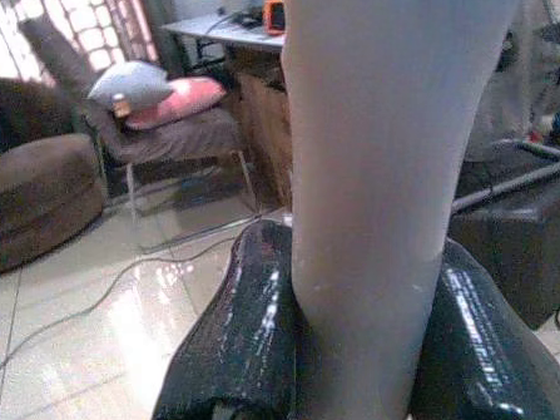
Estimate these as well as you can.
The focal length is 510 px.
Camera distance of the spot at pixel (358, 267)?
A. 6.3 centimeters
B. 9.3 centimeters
A.
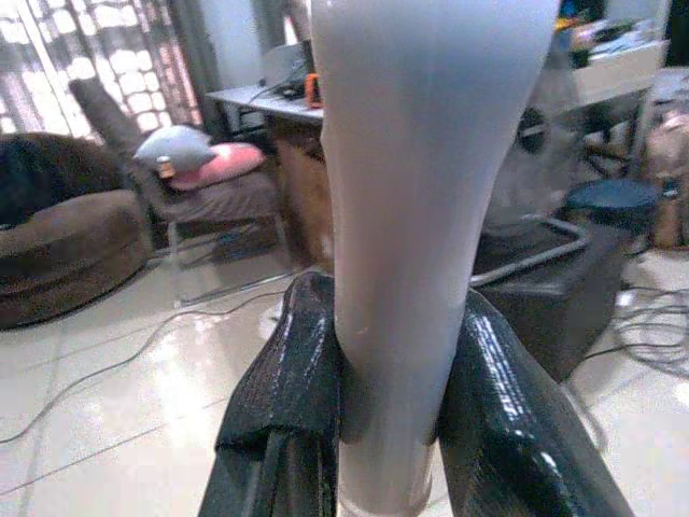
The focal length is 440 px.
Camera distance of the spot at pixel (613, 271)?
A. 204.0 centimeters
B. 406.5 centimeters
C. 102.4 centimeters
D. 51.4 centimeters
C.
